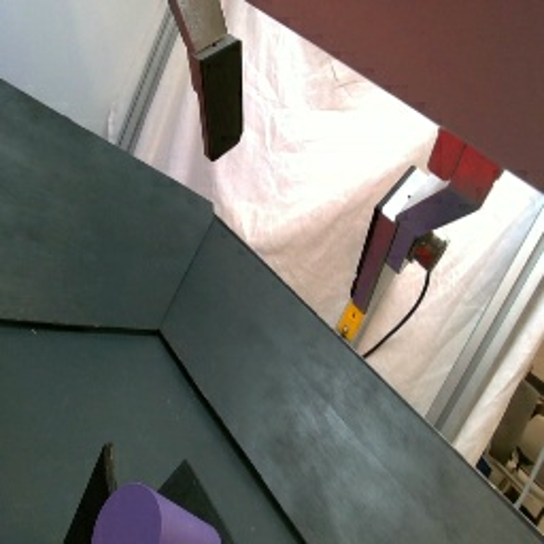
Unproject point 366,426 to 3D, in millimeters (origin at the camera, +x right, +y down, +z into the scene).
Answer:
(135, 152, 443)

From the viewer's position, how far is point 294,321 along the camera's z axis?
53.4 cm

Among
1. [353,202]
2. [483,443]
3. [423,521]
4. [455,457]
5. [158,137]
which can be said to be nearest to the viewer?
[423,521]

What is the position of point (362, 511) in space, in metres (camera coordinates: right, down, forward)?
(0.114, 0.209, 0.388)

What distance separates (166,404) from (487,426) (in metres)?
0.441

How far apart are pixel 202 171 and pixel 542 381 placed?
10.019ft

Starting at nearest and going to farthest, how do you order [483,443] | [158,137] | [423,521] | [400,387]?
[423,521]
[483,443]
[400,387]
[158,137]

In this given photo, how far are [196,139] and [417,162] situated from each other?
1.727ft

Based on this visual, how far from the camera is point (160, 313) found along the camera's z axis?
1.738ft

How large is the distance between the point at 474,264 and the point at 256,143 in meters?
0.469

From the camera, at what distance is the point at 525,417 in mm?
2251

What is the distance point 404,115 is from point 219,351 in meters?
0.452

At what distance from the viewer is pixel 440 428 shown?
48.5cm

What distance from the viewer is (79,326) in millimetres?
421

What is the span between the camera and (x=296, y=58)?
75.1 cm

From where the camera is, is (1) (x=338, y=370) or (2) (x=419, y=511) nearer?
(2) (x=419, y=511)

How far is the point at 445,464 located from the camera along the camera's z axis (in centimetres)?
41.8

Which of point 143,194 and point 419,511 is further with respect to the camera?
point 143,194

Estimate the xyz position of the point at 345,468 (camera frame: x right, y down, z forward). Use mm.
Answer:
(100, 182, 414)

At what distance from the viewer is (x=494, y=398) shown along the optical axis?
461mm

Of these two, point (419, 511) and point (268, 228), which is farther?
point (268, 228)

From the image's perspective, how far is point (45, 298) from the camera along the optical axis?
1.267 feet

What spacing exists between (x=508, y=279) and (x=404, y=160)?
21.5 cm
